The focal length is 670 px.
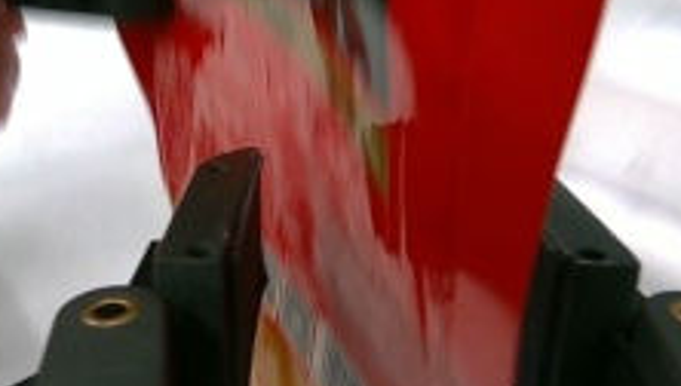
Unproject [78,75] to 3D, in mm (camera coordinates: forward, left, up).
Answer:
(373, 150, 68)

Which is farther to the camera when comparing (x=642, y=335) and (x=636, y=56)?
(x=636, y=56)

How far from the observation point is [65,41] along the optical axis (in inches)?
16.02

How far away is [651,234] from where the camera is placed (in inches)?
8.39

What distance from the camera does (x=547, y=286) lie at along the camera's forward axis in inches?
3.10

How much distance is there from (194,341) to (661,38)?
26.9 centimetres

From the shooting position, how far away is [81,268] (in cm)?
25.9

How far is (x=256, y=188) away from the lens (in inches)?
3.68

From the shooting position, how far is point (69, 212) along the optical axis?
284 millimetres

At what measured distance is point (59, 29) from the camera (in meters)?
0.421

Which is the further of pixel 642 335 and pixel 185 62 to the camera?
pixel 185 62

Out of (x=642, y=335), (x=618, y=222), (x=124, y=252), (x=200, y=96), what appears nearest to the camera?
(x=642, y=335)

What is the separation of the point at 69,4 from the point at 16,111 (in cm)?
24.2

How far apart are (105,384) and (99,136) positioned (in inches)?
11.11

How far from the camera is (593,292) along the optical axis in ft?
0.250

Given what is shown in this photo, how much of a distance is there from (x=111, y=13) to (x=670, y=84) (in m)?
0.215

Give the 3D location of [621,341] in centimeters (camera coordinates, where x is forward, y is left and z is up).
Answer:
(7.7, -3.2, -1.7)

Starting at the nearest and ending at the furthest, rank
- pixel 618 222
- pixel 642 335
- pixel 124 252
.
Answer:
1. pixel 642 335
2. pixel 618 222
3. pixel 124 252

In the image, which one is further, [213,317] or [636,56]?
[636,56]

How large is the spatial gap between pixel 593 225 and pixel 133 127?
0.275 metres

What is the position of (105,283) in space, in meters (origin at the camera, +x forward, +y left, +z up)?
(0.249, 0.089, -0.034)

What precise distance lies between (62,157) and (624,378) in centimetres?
29.4

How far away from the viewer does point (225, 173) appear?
9.4 cm
